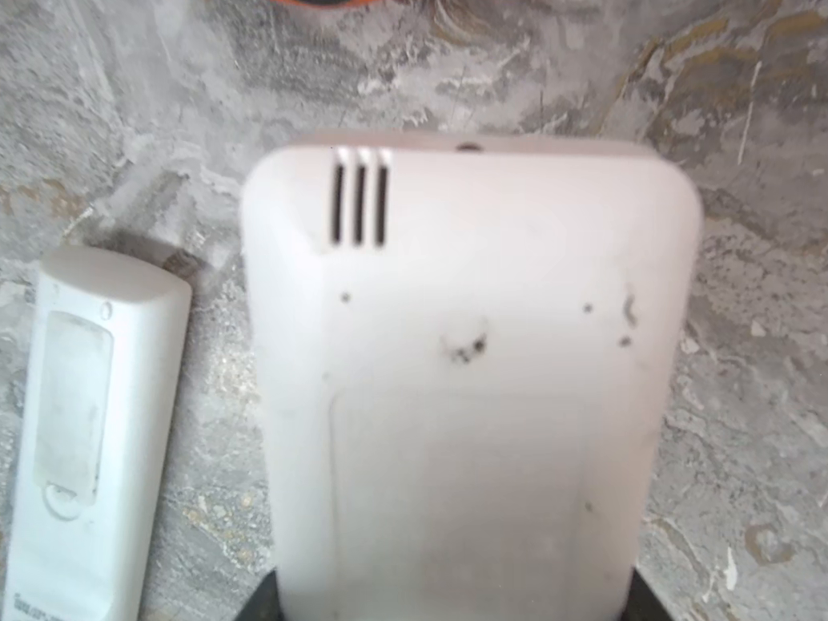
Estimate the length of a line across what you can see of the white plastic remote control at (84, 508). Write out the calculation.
Physical size ~ 4.8 cm
Edges: (14, 497), (152, 519)
Size in pixels = sqrt((152 - 14)**2 + (519 - 497)**2) = 140 px
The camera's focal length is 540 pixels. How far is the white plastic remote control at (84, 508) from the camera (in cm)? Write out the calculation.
Depth = focal length * physical size / size in pixels = 540 * 4.8 / 140 = 18.5 cm
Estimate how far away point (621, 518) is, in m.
0.072
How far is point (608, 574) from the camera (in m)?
0.076
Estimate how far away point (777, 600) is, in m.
0.165
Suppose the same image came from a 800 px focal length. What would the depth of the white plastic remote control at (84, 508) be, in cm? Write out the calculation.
Depth = focal length * physical size / size in pixels = 800 * 4.8 / 140 = 27.4 cm
